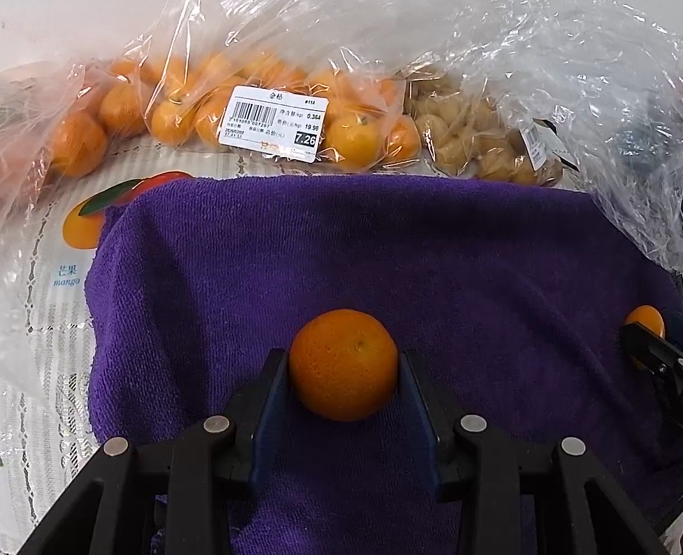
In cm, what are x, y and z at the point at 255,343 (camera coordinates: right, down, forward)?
(-3.5, 2.7, 13.4)

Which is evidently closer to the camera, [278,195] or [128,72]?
[278,195]

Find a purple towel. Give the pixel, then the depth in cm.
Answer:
[404,246], 16.4 cm

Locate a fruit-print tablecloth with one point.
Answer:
(41,308)

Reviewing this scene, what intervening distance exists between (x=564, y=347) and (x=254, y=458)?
16.9 cm

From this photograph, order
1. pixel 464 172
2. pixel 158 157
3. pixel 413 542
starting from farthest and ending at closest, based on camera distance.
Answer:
pixel 464 172
pixel 158 157
pixel 413 542

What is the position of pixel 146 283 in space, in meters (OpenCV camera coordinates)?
(-0.069, 0.002, 0.108)

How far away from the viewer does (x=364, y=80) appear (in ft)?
0.601

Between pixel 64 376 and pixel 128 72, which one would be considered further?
pixel 128 72

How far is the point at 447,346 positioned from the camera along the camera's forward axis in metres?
0.150

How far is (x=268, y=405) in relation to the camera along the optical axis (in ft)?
0.277

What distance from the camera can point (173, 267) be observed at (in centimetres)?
12.6

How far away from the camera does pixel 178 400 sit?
10.6 cm

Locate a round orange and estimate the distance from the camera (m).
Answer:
(344, 364), 0.107 m

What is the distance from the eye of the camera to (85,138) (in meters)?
0.148

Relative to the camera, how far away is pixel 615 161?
187 mm

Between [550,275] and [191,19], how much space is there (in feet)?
0.863

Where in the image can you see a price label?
(273,123)

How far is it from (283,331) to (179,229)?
59 millimetres

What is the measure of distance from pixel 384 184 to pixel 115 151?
0.568 ft

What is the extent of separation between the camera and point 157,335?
0.348 ft
